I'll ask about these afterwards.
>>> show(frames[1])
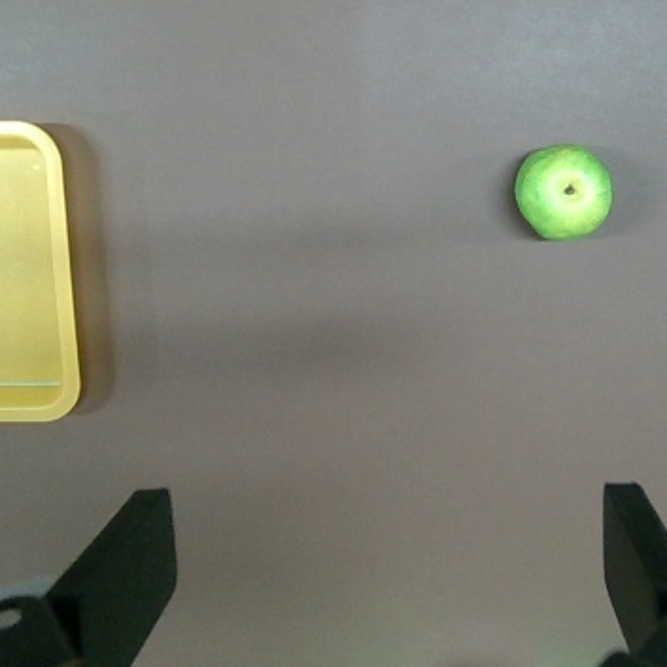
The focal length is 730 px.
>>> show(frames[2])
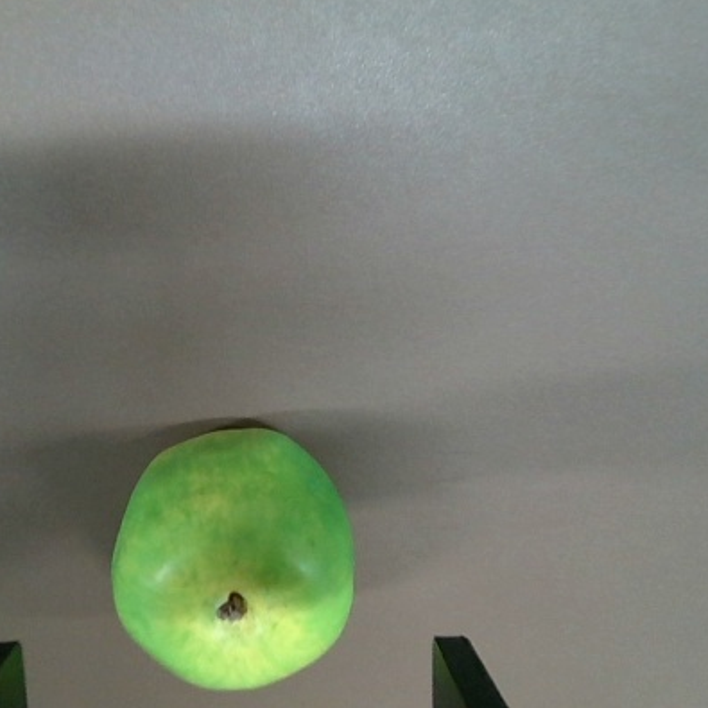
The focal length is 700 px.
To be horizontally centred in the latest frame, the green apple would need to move right.
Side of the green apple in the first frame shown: right.
